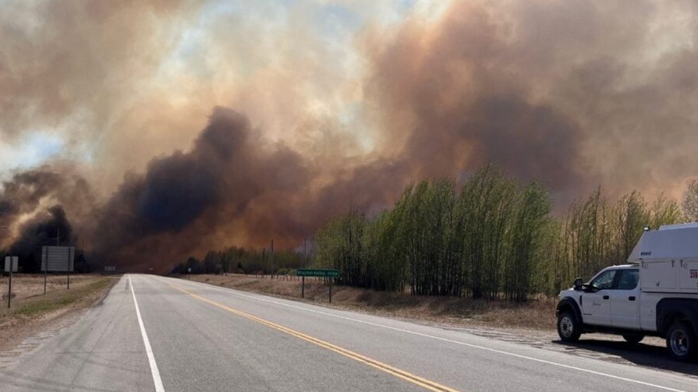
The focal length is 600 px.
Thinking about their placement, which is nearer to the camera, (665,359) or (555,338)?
(665,359)

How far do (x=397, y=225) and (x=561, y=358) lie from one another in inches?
1475

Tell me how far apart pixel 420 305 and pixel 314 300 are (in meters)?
12.3

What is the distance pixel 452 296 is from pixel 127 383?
1349 inches

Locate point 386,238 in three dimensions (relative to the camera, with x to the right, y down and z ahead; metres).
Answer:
(3.30, 3.79, 53.08)

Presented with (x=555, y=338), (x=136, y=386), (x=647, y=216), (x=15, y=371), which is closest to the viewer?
(x=136, y=386)

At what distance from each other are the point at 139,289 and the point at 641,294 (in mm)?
53308

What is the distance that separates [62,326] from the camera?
2314 cm

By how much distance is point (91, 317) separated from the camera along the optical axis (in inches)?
1064

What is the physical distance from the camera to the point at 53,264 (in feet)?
255

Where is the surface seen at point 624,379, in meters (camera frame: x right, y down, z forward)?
(5.10, 3.41, 11.19)

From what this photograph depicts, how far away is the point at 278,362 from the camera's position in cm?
1222

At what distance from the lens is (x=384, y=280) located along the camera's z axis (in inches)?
2146

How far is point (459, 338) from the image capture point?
18.3 metres

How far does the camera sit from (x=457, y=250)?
1680 inches

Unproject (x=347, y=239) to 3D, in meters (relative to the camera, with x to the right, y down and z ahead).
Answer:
(-0.16, 4.64, 63.73)

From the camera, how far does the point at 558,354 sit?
1522 centimetres

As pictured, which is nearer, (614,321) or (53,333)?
(614,321)

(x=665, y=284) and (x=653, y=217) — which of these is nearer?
(x=665, y=284)

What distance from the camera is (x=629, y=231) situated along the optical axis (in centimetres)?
3652

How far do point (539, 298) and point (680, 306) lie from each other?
24734 millimetres

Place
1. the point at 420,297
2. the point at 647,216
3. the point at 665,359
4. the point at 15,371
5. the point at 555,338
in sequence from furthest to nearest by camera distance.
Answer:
1. the point at 420,297
2. the point at 647,216
3. the point at 555,338
4. the point at 665,359
5. the point at 15,371

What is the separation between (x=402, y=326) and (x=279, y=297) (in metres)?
28.9
